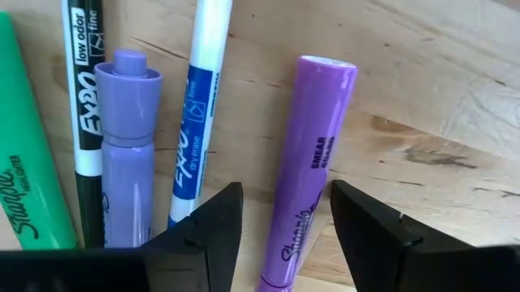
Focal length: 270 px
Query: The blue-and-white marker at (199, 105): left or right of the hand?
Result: Left
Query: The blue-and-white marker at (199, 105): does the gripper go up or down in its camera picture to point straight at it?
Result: Up
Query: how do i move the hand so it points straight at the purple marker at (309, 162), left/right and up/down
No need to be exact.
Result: Right by 5 millimetres, then up by 21 millimetres
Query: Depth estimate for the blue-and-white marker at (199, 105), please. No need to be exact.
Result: 81 millimetres
